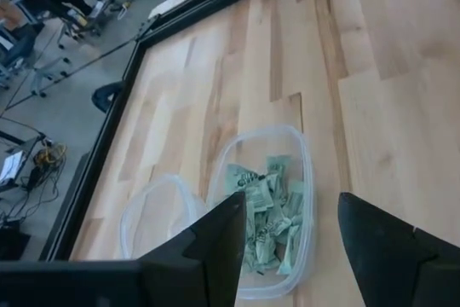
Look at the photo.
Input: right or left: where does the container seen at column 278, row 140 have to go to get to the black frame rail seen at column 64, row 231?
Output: left
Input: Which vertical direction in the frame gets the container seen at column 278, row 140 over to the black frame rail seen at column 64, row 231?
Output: down
